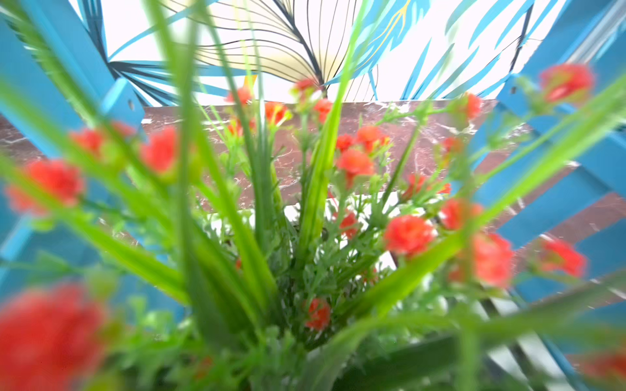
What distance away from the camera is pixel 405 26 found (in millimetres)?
381

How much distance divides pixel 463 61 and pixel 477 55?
27 millimetres

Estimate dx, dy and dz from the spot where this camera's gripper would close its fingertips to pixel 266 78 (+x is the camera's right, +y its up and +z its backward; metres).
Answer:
(-0.082, 0.245, -0.298)

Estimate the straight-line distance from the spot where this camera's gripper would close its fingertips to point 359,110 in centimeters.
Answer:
37.5

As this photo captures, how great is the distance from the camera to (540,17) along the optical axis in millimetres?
414

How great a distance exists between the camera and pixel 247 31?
0.338m

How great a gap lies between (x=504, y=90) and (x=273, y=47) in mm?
323

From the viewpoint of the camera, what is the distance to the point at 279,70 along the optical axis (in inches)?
15.31

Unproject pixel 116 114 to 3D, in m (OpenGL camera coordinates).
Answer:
(-0.098, 0.037, -0.109)

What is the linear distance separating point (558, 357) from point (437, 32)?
0.459 m

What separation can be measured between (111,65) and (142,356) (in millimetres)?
447

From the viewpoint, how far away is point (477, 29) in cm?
40.8

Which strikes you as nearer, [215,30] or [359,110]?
[215,30]

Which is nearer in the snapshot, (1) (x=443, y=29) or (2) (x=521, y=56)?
(1) (x=443, y=29)

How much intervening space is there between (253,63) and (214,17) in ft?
0.245

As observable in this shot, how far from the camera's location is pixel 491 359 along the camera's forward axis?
16.1 cm

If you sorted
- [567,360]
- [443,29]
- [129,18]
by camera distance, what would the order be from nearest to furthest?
1. [567,360]
2. [129,18]
3. [443,29]

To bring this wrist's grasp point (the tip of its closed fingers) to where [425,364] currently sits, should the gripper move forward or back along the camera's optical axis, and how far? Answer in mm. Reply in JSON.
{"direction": "back", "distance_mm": 38}

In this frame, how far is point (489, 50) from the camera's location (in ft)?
1.450

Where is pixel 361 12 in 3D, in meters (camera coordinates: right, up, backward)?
(0.078, 0.268, -0.344)

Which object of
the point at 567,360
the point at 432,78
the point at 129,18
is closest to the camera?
the point at 567,360

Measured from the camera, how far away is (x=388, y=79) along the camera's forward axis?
44.3 centimetres

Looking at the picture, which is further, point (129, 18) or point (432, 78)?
point (432, 78)

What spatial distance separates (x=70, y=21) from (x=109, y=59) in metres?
0.334

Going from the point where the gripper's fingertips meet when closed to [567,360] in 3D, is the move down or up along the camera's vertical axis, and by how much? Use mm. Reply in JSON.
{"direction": "down", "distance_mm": 72}

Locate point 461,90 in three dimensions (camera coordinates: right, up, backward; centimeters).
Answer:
(33.9, 22.2, -49.7)

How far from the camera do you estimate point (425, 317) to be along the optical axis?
5.5 centimetres
